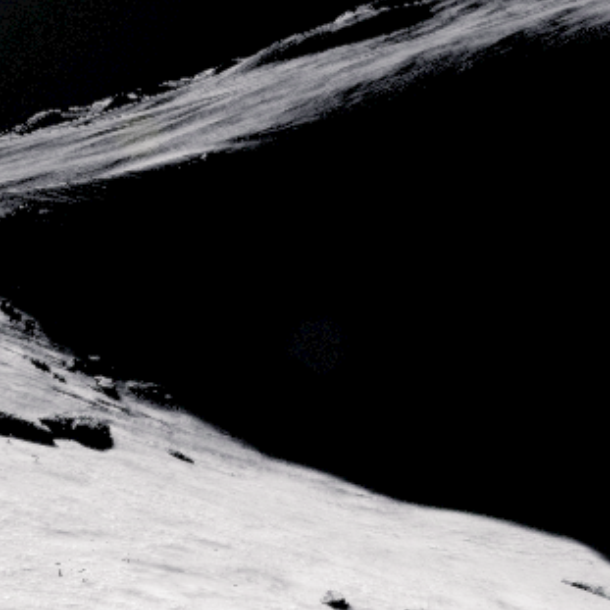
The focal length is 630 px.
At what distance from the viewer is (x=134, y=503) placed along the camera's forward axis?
12.1m

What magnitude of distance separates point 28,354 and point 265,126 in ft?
186

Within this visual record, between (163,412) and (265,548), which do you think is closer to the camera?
(265,548)

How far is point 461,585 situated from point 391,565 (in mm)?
1548

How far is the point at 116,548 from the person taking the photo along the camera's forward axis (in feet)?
30.4

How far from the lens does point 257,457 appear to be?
21.5 meters

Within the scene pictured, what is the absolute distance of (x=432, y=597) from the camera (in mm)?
12792

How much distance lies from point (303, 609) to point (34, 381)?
12.1 metres

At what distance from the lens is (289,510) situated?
16552 millimetres

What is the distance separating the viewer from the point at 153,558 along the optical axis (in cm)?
940

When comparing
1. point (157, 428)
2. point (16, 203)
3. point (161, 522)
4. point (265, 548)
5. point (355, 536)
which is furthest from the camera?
point (16, 203)

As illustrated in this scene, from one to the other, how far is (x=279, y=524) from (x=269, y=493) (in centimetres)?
261

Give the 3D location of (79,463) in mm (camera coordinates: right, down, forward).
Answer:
(-4847, 3333, 13249)

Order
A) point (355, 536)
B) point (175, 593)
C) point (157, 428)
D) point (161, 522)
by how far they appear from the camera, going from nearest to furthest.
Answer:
point (175, 593)
point (161, 522)
point (355, 536)
point (157, 428)

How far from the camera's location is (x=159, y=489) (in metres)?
13.8

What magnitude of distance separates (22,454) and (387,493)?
43.0 feet

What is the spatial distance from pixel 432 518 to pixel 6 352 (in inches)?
563

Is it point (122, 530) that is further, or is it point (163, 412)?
point (163, 412)

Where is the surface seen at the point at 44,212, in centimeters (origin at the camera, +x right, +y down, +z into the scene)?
(-1687, -588, 3797)

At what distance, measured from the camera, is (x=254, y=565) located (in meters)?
10.8

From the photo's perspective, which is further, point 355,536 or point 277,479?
point 277,479

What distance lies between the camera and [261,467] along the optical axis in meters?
20.5

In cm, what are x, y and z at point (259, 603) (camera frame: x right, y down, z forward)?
(-69, 389, 886)
